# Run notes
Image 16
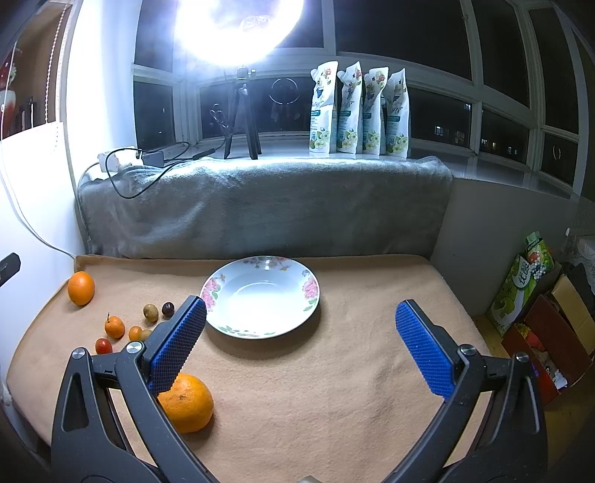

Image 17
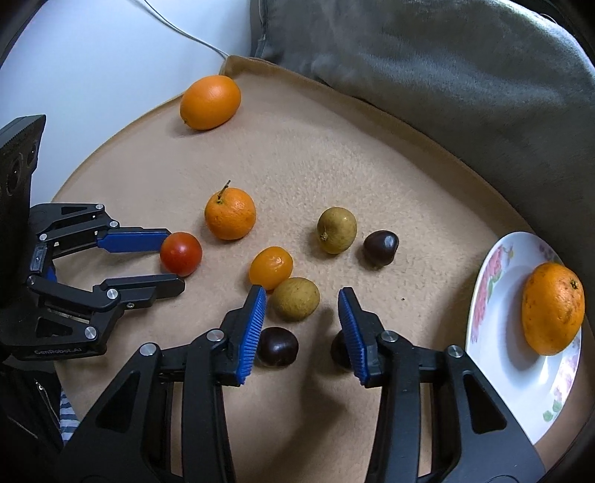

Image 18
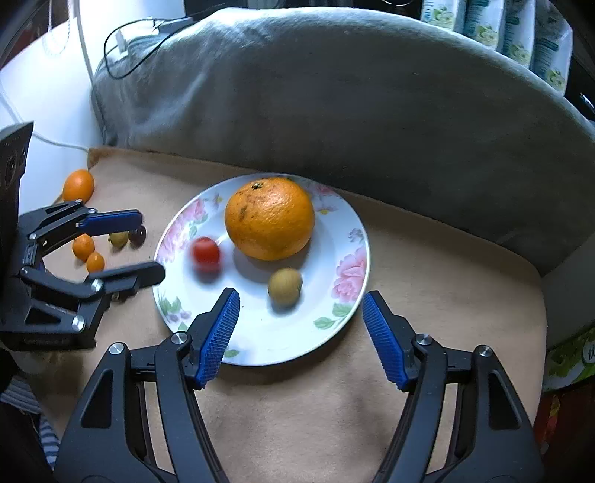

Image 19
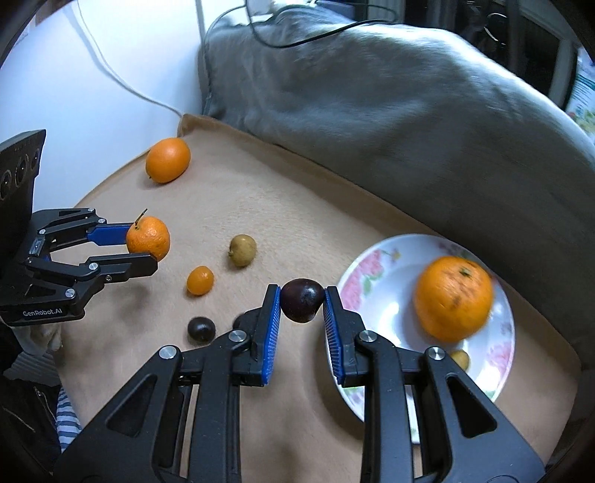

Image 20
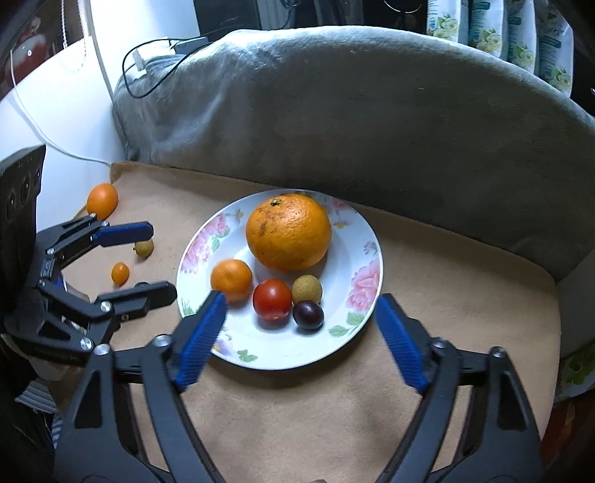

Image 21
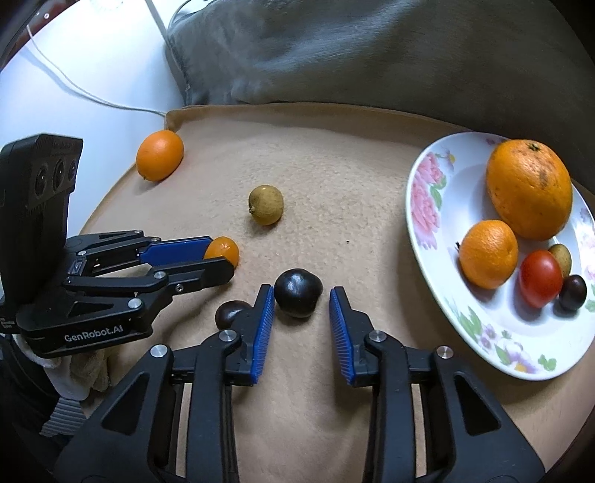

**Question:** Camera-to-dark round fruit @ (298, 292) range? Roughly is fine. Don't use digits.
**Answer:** eleven centimetres

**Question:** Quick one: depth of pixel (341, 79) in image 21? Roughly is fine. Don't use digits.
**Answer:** seventeen centimetres

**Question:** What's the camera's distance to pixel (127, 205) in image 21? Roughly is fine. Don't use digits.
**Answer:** twenty-six centimetres

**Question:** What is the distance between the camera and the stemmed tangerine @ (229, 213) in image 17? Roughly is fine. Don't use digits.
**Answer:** fourteen centimetres

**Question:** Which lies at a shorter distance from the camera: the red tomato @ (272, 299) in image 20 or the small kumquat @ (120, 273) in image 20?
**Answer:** the red tomato

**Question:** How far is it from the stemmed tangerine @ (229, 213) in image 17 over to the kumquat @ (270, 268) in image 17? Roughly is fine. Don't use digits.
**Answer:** five centimetres

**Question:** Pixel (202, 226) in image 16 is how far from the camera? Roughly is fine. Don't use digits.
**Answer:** thirty-seven centimetres

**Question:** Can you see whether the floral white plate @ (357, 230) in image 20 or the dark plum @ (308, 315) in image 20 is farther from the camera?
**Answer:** the floral white plate

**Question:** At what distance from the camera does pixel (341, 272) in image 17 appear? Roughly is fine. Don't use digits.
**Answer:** fifteen centimetres

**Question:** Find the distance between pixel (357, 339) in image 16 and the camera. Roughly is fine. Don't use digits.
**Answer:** twenty-seven centimetres

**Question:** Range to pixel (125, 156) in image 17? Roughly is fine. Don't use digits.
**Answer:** twenty-two centimetres

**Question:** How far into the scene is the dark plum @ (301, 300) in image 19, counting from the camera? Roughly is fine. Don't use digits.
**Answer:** eleven centimetres

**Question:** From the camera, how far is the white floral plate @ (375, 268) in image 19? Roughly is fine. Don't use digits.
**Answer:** eighteen centimetres

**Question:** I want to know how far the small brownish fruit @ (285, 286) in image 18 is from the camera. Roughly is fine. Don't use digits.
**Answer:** sixteen centimetres

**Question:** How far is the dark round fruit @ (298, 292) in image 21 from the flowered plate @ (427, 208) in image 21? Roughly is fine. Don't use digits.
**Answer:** nine centimetres

